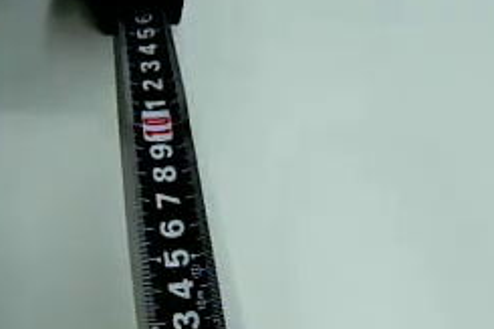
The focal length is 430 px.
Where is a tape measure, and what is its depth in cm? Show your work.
Pixel: (178, 283)
Edges: (131, 225), (205, 213)
Span in pixels = √((205 - 131)² + (225 - 213)²) = 75 px
Real span ≈ 2.3 cm
Depth = focal length × real span / span in pixels = 430 × 2.3 / 75 = 13.2 cm
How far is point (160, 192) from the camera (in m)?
0.135
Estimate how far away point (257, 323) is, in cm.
13.7
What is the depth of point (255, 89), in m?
0.175
